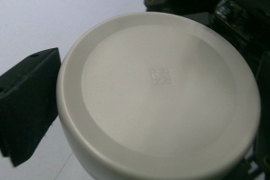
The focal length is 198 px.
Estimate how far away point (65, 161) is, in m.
0.206
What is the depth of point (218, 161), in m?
0.060
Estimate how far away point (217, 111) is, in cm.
7.1
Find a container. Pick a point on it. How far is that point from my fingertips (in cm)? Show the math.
Where the fingertips would meet: pixel (156, 67), depth ≈ 10.8 cm
Container: pixel (159, 98), depth ≈ 7.2 cm
Forward = object depth - fingertip depth = 7.2 - 10.8 = -3.6 cm
Right of the fingertips ≈ 0.0 cm
Down from the fingertips ≈ 1.3 cm
Straight-line distance = √(forward² + right² + down²) = √((-3.6)² + 0.0² + 1.3²) = 3.8 cm
